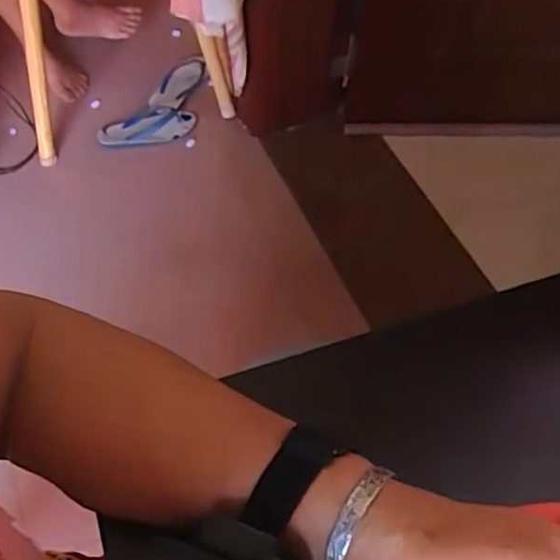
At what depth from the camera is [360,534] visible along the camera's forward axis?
263mm

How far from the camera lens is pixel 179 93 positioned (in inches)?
63.85

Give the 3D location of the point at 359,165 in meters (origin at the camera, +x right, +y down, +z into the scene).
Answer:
(0.191, -0.279, 1.561)

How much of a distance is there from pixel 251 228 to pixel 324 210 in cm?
27.8

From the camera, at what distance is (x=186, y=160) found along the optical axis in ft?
4.939

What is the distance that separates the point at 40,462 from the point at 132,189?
1205 millimetres

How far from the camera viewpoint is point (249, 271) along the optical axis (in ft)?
4.521

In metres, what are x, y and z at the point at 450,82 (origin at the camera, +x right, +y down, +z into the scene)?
(0.413, -0.483, 1.569)

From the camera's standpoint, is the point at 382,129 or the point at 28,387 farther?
the point at 382,129

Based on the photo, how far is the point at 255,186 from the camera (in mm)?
1465

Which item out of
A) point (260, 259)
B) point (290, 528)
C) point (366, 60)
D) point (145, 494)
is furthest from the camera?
point (366, 60)

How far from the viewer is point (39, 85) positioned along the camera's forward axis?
1.357 metres

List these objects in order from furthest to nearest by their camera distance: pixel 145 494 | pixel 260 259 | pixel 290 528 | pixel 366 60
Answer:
1. pixel 366 60
2. pixel 260 259
3. pixel 145 494
4. pixel 290 528

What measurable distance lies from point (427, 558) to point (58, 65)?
1.580 metres

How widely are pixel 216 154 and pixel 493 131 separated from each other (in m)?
0.685

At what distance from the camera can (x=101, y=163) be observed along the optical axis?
1.496 m

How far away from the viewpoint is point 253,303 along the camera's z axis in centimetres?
134.8

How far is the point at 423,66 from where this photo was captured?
1.536 metres

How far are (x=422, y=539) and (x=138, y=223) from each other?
4.227 feet

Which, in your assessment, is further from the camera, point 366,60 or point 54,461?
point 366,60

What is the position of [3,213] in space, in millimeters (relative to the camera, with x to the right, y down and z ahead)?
(-636, -152, 1420)

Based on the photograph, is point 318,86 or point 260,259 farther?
point 318,86

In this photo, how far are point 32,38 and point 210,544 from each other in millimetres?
1300
